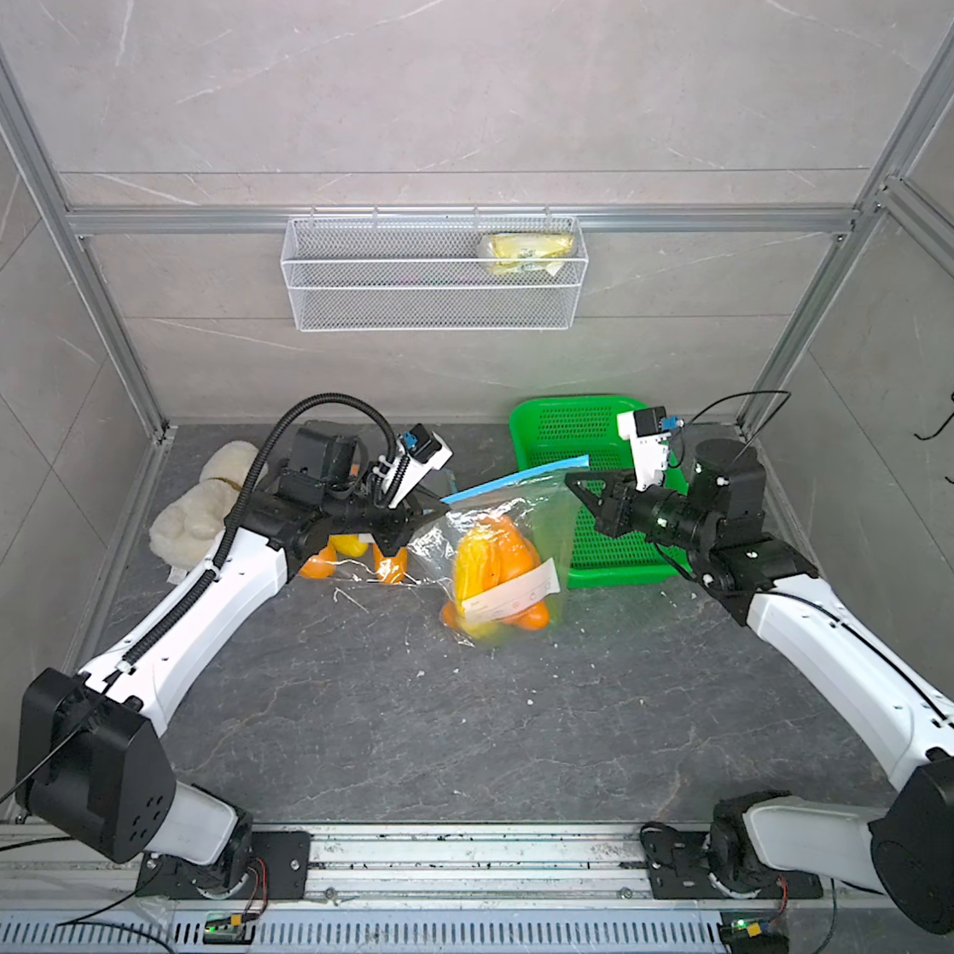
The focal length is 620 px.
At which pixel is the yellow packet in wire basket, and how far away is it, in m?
(513, 253), 0.864 m
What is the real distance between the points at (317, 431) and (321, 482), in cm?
5.1
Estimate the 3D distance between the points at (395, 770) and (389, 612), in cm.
23.2
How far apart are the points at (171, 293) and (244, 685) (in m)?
0.650
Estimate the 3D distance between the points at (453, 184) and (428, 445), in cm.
46.5
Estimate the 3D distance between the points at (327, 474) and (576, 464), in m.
0.317
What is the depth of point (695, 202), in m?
0.926
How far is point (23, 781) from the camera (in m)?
0.443
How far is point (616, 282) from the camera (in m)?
1.043
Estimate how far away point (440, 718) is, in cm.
86.9
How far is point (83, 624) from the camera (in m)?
1.017
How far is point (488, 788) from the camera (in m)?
0.811
